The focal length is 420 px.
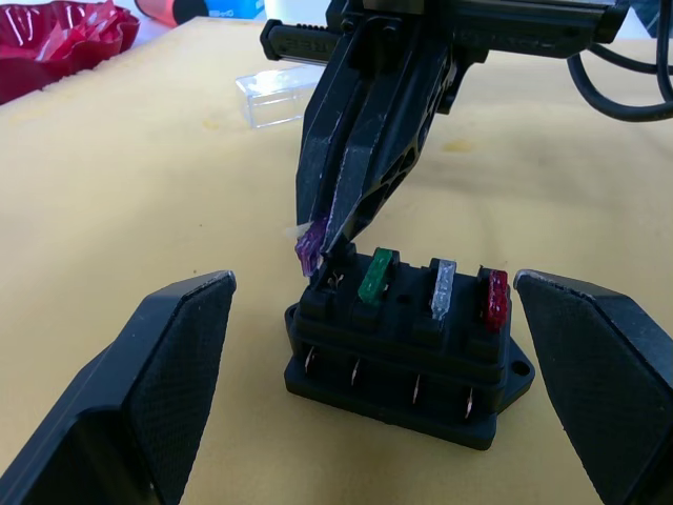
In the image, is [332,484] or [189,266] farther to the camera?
[189,266]

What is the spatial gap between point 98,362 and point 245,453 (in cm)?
7.6

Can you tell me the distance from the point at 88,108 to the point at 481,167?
0.29 metres

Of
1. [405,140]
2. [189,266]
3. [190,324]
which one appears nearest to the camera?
[190,324]

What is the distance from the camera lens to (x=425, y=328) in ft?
0.38

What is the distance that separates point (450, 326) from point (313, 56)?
11.2 cm

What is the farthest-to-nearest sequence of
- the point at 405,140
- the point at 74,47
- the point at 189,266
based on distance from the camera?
the point at 74,47
the point at 189,266
the point at 405,140

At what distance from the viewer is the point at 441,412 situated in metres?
0.12

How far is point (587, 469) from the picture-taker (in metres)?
0.07

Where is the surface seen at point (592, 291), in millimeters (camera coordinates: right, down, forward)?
(50, 7, 78)

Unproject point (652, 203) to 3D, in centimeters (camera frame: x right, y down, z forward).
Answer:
(16.0, -2.5, 20.4)

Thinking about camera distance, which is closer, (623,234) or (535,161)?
(623,234)

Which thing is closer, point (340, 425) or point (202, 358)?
point (202, 358)

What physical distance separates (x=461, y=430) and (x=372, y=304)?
4.5cm

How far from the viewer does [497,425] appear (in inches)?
5.03

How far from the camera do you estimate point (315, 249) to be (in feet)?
0.42

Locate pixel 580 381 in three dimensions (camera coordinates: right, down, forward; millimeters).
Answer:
(46, 24, 76)

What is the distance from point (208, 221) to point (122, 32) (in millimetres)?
327

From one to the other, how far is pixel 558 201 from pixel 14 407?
0.24m

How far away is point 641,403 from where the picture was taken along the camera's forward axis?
0.200 feet

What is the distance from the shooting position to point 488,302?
11.7cm

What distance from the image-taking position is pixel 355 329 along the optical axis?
12.4 centimetres

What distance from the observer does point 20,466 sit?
0.05 m
